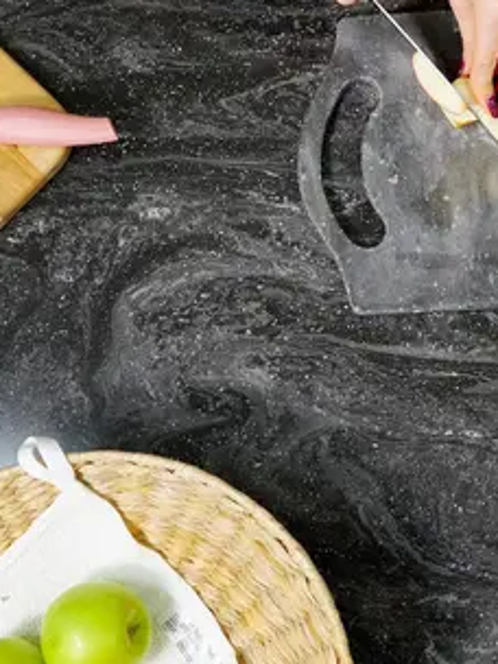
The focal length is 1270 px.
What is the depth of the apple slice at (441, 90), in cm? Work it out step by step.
Edge pixels: (414, 53), (471, 124)
Actual size: about 8.6 cm
Size in pixels = sqrt((471 - 414)^2 + (124 - 53)^2) = 91 px
Distance = focal length * actual size / size in pixels = 1270 * 8.6 / 91 = 120.0 cm
